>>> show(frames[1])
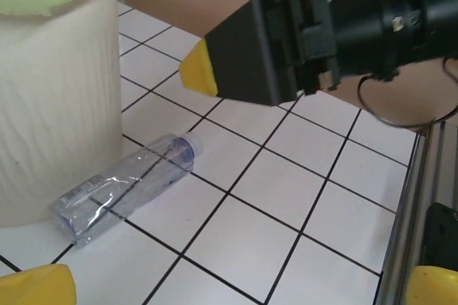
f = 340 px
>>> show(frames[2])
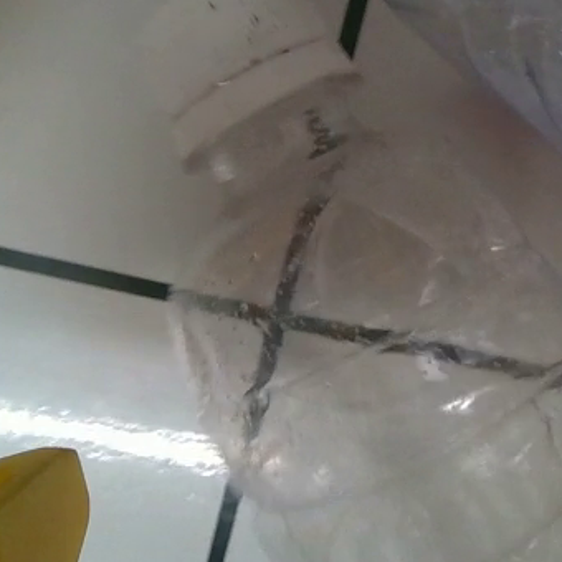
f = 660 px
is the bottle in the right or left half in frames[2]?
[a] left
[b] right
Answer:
[b] right
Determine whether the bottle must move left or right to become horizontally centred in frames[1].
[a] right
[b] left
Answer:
[a] right
